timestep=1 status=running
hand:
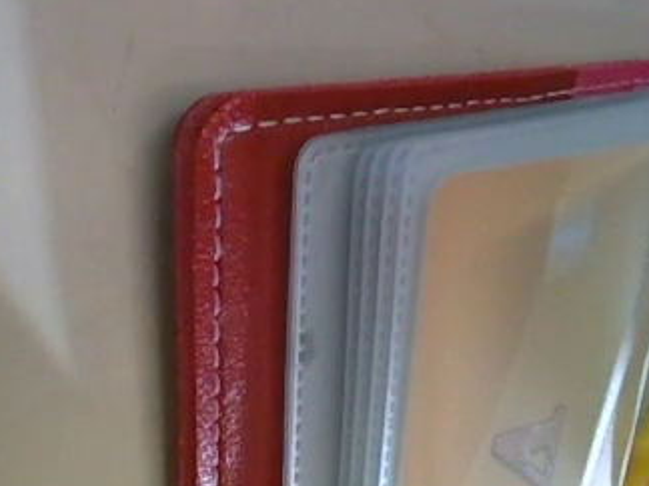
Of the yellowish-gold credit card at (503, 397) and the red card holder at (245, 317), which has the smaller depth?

red card holder

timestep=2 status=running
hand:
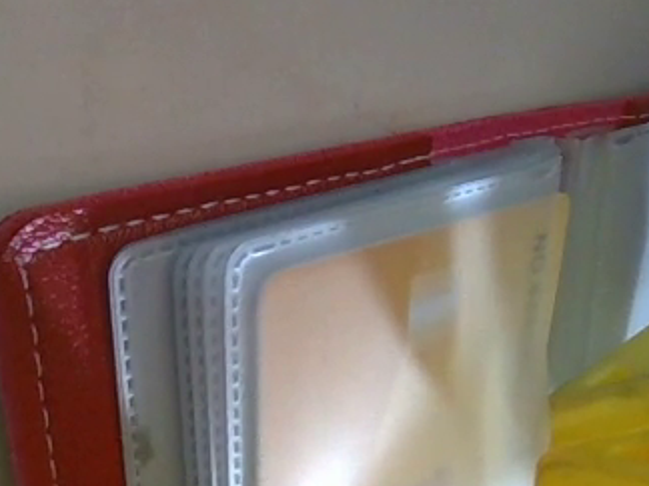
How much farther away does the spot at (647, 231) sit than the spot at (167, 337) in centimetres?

6.5

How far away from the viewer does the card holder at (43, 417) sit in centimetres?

7.0

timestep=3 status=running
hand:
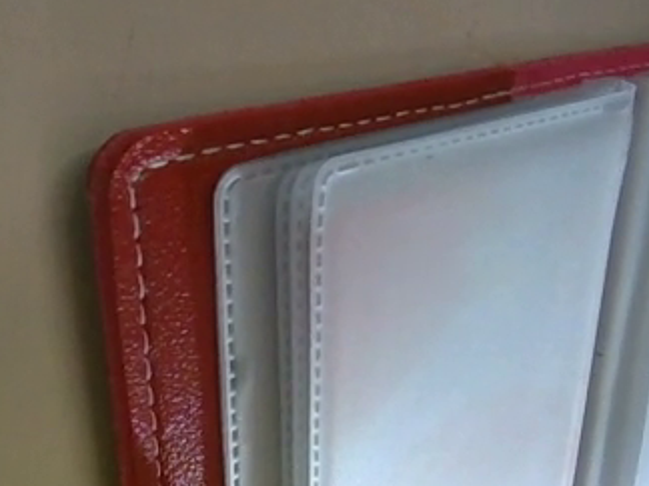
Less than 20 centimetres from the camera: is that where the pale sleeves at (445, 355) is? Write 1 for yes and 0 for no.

1

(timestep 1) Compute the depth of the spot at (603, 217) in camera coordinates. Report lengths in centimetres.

11.3

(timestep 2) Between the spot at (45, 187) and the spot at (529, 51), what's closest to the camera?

spot at (45, 187)

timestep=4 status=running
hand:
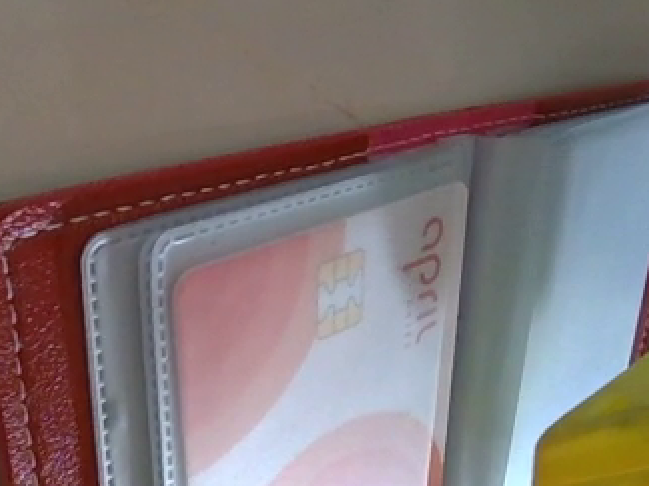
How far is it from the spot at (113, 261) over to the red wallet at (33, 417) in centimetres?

1.9

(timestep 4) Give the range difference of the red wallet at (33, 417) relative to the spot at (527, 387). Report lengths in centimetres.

-7.2

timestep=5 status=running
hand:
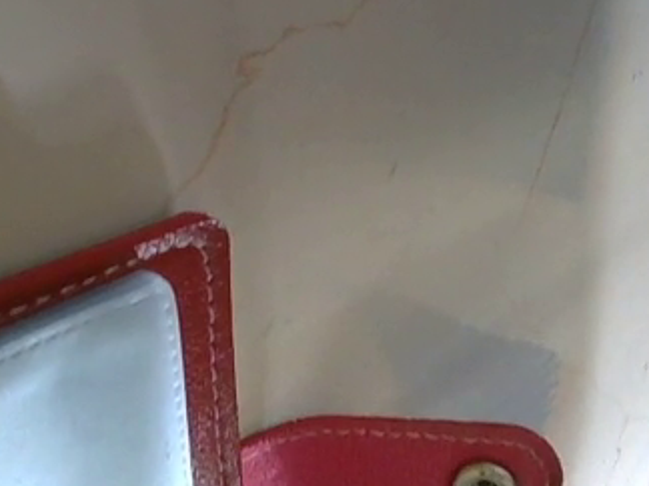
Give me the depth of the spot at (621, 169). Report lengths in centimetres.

23.2

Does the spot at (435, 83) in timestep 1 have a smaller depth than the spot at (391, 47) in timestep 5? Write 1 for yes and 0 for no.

1

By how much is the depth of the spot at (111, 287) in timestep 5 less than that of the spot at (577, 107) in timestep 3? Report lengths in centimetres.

2.2

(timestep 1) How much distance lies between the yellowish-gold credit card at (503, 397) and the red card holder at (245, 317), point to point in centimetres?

4.5

